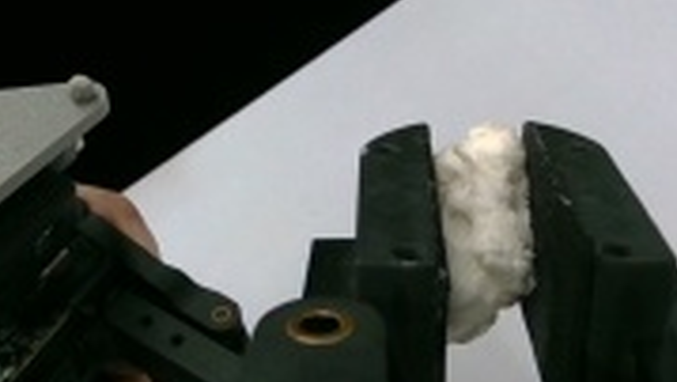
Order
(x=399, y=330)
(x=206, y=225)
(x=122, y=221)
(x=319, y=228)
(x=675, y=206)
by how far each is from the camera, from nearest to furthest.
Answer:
(x=399, y=330)
(x=122, y=221)
(x=675, y=206)
(x=319, y=228)
(x=206, y=225)

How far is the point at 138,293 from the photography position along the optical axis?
223 mm

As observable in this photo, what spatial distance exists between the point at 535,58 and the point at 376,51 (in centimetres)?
11.9

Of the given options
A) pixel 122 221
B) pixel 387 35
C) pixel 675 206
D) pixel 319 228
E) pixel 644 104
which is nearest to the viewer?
pixel 122 221

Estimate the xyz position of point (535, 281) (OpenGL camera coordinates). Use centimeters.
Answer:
(2.3, -1.1, -9.6)

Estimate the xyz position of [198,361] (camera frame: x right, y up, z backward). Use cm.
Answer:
(-3.4, -4.2, -21.0)

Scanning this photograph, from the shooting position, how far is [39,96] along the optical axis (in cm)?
18.5

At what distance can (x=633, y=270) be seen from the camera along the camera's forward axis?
7.4cm

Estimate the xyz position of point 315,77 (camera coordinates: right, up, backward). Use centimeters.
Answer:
(-1.3, 6.9, -49.7)

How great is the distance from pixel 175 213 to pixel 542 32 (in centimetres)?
22.4

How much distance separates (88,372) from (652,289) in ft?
0.583

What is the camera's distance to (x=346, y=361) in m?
0.067

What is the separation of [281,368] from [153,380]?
0.557 ft

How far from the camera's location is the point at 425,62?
43.9cm

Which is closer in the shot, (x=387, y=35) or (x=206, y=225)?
(x=206, y=225)

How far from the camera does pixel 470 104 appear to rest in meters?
0.388

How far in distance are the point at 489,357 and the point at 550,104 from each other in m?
0.129

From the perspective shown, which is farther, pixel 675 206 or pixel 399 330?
pixel 675 206

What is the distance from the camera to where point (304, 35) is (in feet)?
3.889

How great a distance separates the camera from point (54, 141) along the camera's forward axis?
0.181m

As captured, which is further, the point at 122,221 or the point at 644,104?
the point at 644,104

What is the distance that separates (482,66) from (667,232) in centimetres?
16.1

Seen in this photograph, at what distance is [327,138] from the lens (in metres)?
0.439
